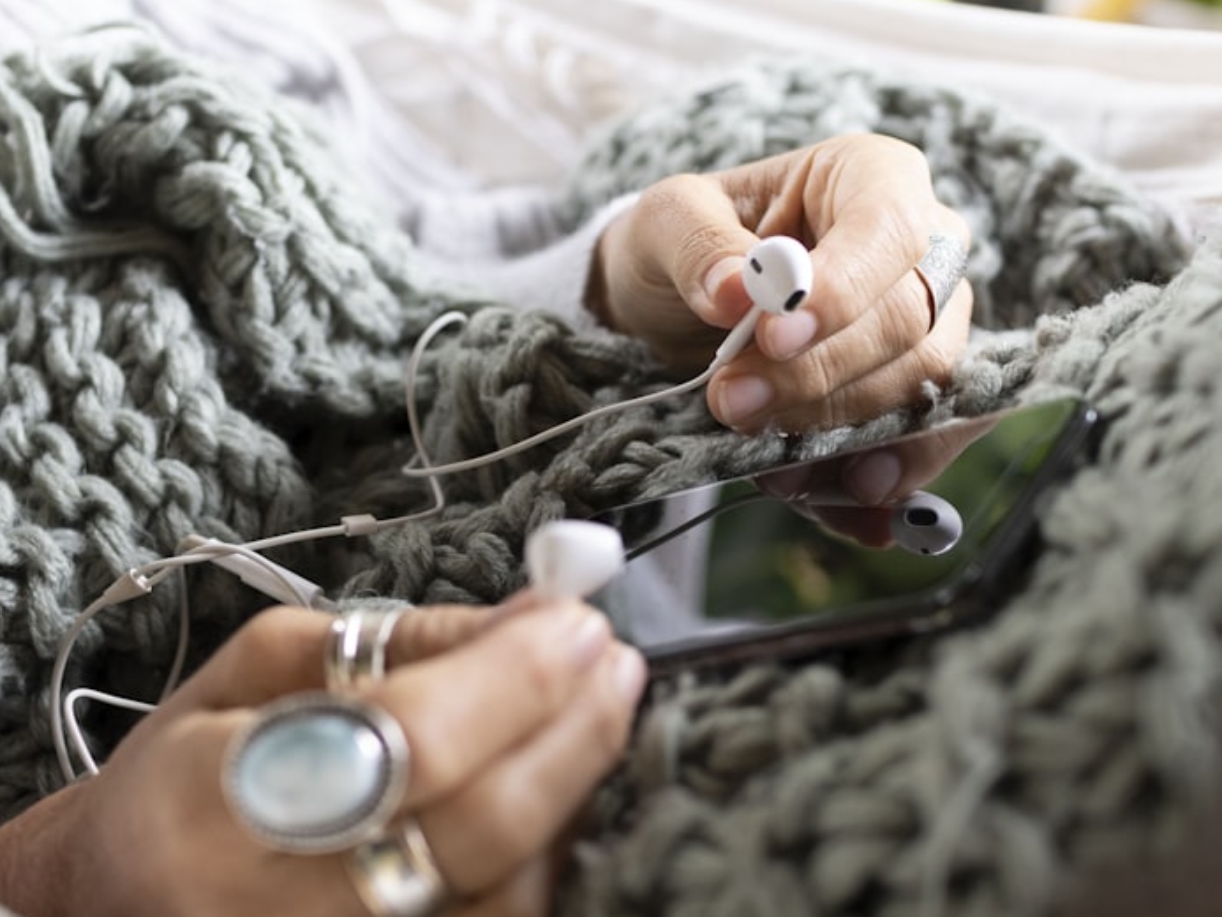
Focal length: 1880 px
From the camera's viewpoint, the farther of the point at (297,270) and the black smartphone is the point at (297,270).
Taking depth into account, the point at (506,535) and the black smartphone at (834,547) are 9.2 cm apart.
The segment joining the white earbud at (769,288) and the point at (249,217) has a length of 14.7 cm.
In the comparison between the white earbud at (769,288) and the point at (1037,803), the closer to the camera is the point at (1037,803).
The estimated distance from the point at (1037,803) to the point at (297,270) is 26.3 cm.
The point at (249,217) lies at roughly 50.0 cm from the camera.
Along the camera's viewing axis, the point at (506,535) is 46.5 cm out.
